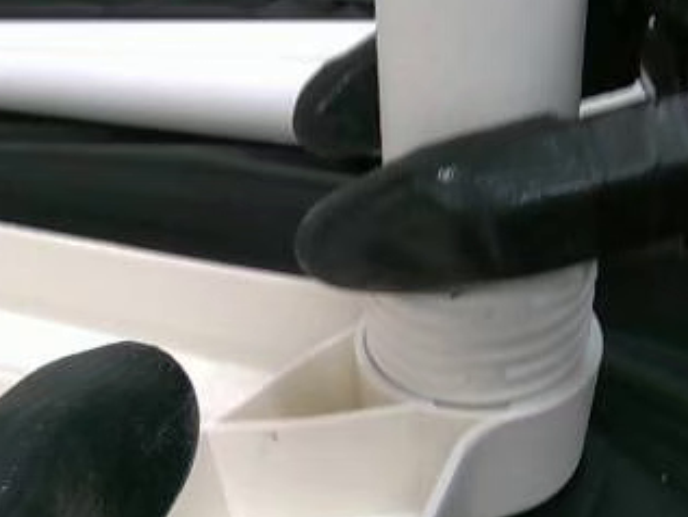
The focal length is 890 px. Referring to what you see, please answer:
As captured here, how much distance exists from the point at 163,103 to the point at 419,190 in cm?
24.1

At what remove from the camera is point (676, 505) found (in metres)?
0.211

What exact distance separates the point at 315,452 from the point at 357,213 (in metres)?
0.066

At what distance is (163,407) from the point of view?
0.303 feet

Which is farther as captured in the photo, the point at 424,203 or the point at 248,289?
the point at 248,289

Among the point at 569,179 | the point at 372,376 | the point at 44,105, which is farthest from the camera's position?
the point at 44,105

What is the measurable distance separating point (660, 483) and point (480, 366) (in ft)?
0.239

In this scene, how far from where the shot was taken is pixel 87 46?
39.1 cm

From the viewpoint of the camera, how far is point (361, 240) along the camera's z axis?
159mm

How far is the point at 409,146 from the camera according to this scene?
0.524ft

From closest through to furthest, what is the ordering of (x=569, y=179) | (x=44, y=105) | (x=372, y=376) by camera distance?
(x=569, y=179), (x=372, y=376), (x=44, y=105)

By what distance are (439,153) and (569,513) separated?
0.374ft

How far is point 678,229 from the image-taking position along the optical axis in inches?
5.47

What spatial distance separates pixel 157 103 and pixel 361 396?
0.661 feet

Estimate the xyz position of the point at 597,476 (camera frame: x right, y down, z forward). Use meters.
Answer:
(0.067, 0.057, 0.223)

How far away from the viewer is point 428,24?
14.6 centimetres

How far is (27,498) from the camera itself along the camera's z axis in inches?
2.61

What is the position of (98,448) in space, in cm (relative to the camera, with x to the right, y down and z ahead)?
(-2.2, 1.7, 7.7)

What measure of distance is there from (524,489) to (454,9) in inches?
4.47

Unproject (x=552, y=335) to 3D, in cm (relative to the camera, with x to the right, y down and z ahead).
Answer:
(4.4, 1.6, 18.0)

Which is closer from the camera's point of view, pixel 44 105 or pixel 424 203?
pixel 424 203

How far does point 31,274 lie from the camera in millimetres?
286

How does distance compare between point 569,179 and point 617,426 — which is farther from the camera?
point 617,426
